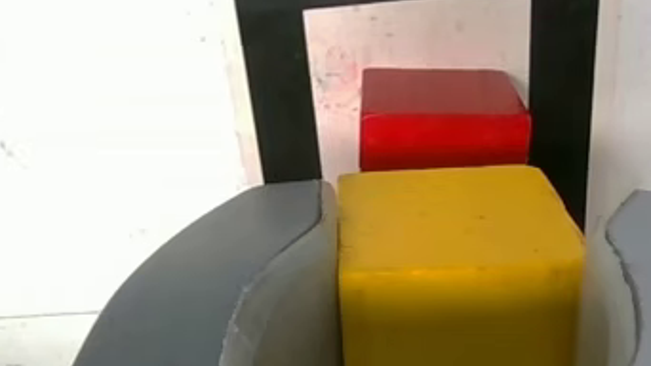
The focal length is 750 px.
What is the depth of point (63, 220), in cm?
23.6
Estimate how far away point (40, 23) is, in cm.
20.6
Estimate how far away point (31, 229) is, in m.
0.239
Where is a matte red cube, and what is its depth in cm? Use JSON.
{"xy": [425, 117], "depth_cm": 17.6}
